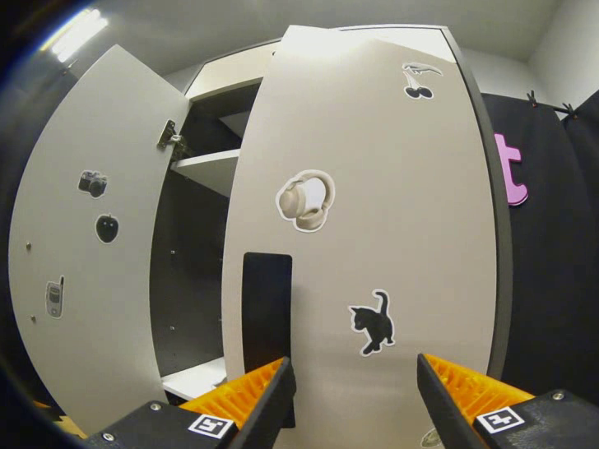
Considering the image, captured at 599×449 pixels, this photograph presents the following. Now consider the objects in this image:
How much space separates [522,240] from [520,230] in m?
0.034

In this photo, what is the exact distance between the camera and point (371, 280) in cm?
22.4

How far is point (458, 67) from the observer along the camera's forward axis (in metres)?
0.267

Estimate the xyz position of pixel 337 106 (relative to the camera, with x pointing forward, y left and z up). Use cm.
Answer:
(27.5, -3.8, 15.6)

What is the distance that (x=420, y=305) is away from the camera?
20.7 centimetres

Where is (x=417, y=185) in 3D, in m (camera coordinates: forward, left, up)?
(0.234, -0.113, 0.044)

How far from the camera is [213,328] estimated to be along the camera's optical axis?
53.9cm

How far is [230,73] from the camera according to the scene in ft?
1.393

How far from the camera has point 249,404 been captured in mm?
95

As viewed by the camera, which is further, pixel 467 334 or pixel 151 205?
pixel 151 205

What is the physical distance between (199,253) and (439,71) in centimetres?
55.9

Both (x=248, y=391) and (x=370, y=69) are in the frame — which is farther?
(x=370, y=69)

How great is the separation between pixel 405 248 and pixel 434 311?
7.2 centimetres

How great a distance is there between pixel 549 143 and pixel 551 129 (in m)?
0.089

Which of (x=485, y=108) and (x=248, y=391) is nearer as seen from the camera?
(x=248, y=391)

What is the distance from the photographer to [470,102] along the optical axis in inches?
9.62

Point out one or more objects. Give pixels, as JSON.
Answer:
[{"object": "dark handle", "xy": [266, 303]}]

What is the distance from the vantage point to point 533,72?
0.994m
